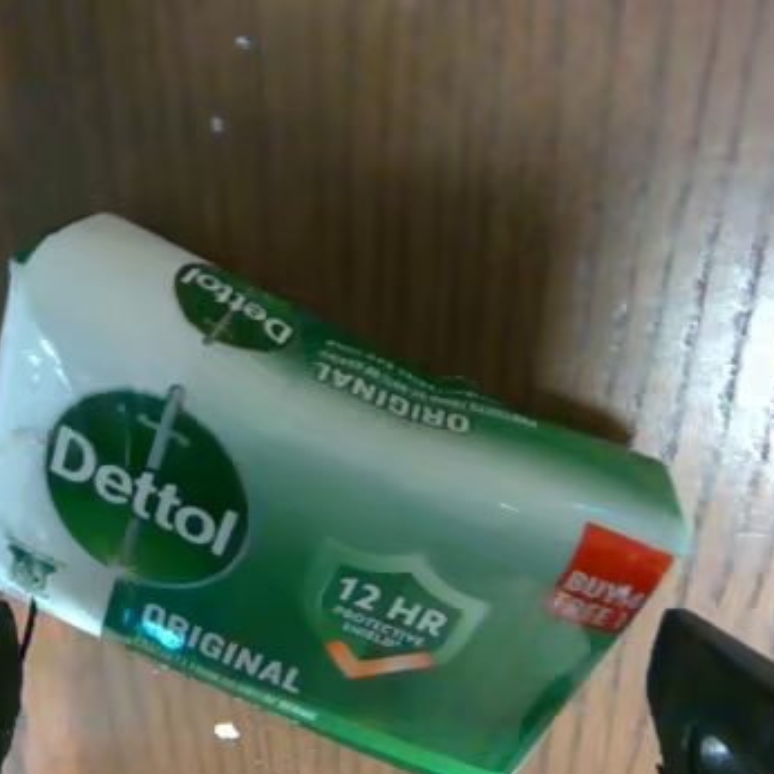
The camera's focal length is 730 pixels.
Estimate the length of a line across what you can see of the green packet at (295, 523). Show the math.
Actual span ≈ 4.8 cm
Endpoints: (222, 687), (373, 353)
Span in the image = √((373 − 222)² + (687 − 353)²) = 367 px
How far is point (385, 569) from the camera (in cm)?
8.5
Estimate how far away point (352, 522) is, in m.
0.083
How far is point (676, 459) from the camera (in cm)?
10.4
